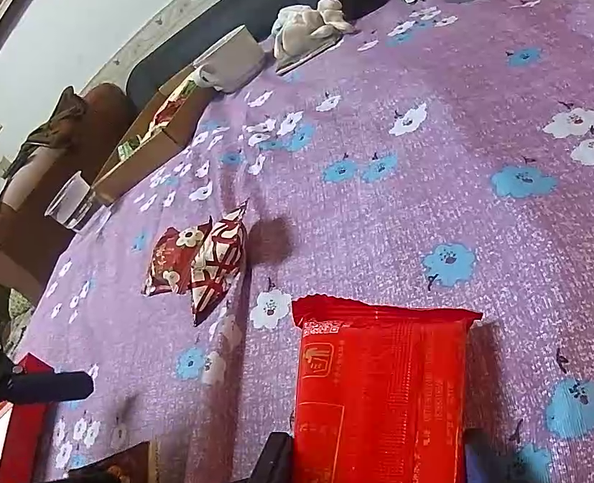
camera-to-red packet at <383, 468> distance (m): 0.100
viewer distance to the spot at <72, 80> (m): 1.928
distance camera to the spot at <103, 399> (m): 0.274
the spot at <388, 98> depth estimate (m): 0.288
depth to the spot at <319, 285> (m): 0.203
the red packet at <383, 468> distance from the spot at <184, 13> (m): 1.954
the spot at <133, 330> observed depth (m): 0.303
